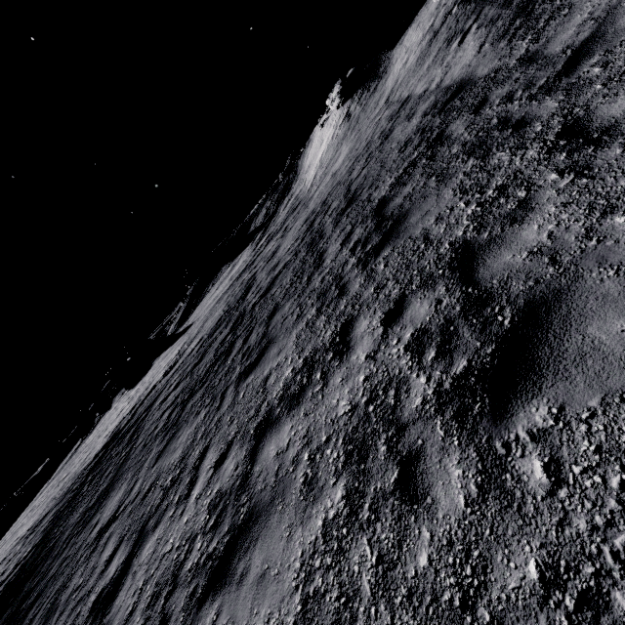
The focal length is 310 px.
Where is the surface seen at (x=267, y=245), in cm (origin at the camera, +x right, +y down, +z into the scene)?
(-286, -421, 1967)

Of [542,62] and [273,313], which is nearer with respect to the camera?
[542,62]

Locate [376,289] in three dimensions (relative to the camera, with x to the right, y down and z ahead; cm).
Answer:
(111, -40, 541)

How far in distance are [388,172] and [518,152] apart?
4.67 metres

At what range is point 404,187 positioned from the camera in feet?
24.3

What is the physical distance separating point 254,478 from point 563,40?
949cm

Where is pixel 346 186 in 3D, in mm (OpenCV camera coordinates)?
(1274, -4780, 11812)

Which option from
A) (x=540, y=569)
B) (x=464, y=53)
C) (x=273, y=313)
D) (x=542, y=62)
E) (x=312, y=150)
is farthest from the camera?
(x=312, y=150)

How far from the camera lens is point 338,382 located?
14.9ft

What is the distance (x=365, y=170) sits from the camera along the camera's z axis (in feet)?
35.7

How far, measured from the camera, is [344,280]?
263 inches

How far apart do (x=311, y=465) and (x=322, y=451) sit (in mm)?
226

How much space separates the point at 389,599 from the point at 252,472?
2881 mm

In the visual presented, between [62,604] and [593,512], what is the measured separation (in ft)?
37.2

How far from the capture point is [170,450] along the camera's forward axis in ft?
27.5

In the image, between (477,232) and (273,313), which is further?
(273,313)

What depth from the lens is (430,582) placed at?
7.16ft

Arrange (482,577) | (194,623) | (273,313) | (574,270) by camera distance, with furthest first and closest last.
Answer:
1. (273,313)
2. (194,623)
3. (574,270)
4. (482,577)

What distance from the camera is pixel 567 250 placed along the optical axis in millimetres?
3029

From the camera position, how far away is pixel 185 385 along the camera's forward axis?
11641 mm

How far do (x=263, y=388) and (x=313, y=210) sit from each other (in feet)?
32.5

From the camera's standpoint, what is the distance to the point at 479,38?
9570mm

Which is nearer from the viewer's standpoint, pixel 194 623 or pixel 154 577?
pixel 194 623
